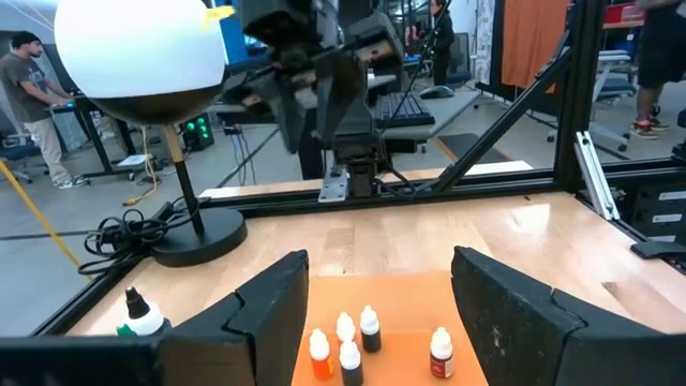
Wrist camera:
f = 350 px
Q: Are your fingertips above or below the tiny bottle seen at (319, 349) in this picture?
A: Above
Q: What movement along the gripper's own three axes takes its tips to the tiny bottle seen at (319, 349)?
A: Left: 34 millimetres, down: 176 millimetres and forward: 145 millimetres
